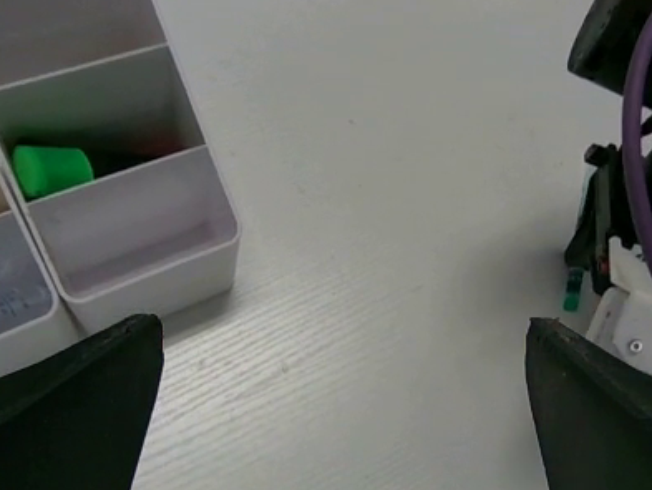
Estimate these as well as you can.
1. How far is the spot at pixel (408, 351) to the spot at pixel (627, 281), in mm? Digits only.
150
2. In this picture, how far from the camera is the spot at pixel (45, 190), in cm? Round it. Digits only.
32
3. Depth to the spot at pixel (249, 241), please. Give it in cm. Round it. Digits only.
42
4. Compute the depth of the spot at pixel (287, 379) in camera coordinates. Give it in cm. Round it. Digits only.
39
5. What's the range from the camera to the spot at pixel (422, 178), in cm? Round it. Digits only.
47
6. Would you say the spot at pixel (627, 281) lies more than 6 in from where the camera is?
yes
